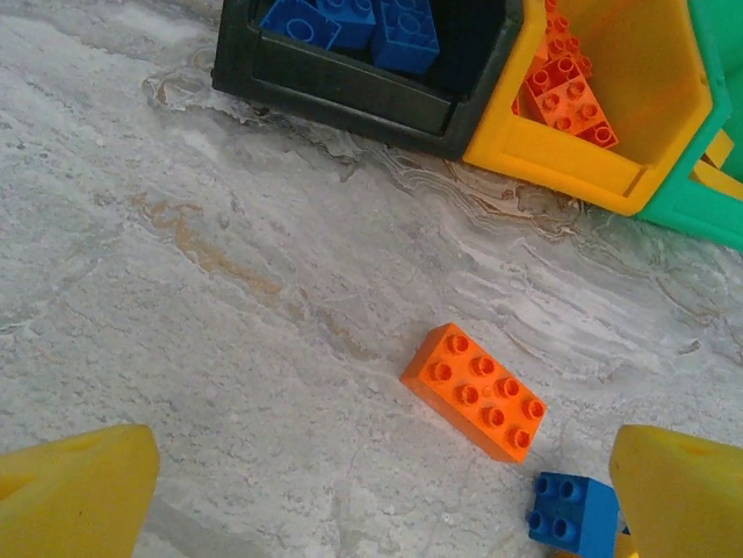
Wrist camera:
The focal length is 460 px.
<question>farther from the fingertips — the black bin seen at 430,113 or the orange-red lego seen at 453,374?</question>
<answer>the black bin</answer>
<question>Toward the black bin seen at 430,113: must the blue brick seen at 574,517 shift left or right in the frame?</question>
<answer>left</answer>
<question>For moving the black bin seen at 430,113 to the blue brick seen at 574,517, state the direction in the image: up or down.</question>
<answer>down</answer>
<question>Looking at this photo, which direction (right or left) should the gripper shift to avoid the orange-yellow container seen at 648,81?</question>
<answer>left</answer>
